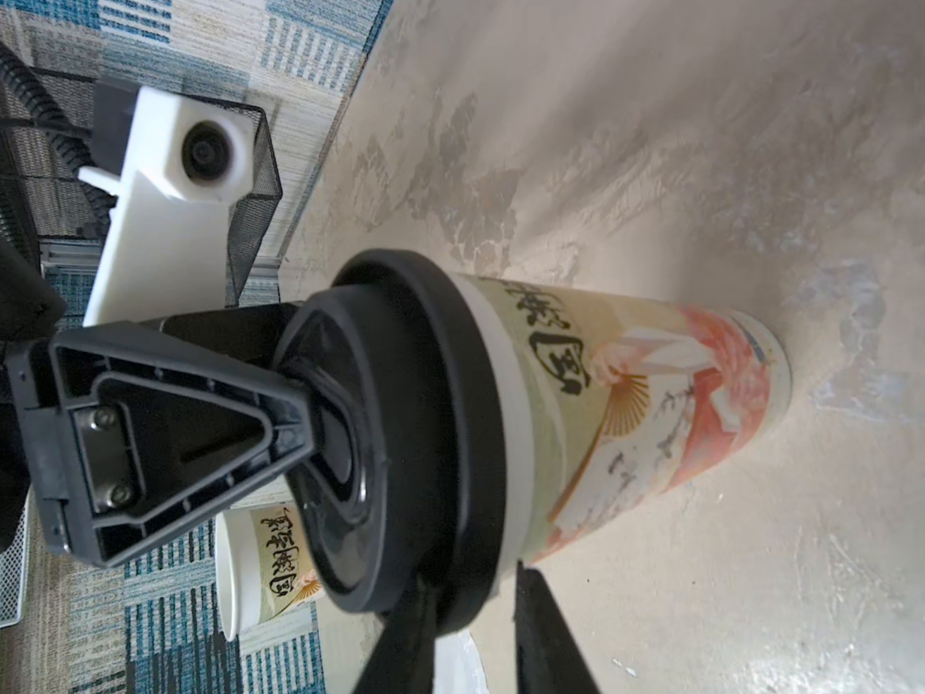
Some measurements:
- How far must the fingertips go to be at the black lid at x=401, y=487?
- roughly 3 cm
